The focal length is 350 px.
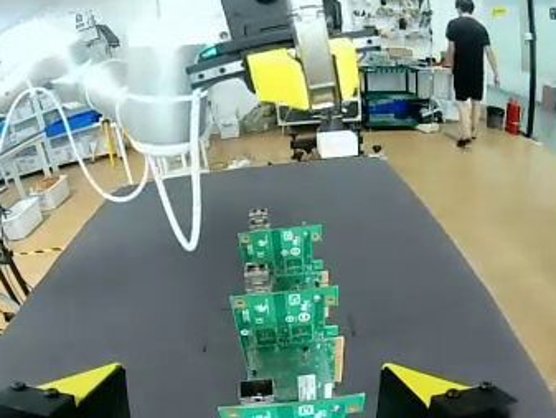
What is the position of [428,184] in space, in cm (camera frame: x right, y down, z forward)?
(110.3, -20.3, 240.4)

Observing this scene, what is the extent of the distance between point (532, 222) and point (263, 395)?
2.345 meters

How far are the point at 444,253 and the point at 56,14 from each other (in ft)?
16.454

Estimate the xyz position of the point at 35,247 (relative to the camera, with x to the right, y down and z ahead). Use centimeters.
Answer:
(-194.3, 25.1, 230.0)

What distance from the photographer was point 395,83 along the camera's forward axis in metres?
3.820

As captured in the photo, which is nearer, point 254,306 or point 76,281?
point 254,306

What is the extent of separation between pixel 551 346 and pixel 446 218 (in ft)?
3.499

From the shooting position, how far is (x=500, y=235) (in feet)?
5.682

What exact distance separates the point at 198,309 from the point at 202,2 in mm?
4053

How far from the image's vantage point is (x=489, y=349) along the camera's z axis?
0.954ft

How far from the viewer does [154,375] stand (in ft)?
1.038

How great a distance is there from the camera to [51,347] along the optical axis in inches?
14.10

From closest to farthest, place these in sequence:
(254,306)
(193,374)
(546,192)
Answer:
(254,306) < (193,374) < (546,192)

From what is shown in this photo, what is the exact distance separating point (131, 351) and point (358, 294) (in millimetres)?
278

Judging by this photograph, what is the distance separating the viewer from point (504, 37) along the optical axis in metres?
3.339

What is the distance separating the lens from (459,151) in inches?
117.90

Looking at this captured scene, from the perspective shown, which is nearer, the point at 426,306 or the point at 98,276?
the point at 426,306

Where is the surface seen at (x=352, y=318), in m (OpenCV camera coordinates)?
(0.083, 0.119, 0.367)

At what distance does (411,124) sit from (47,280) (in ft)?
12.569

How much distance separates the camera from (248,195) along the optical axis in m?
0.697

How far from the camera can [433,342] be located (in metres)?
0.316

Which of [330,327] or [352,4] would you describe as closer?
[330,327]

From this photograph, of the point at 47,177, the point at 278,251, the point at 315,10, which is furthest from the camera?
the point at 47,177
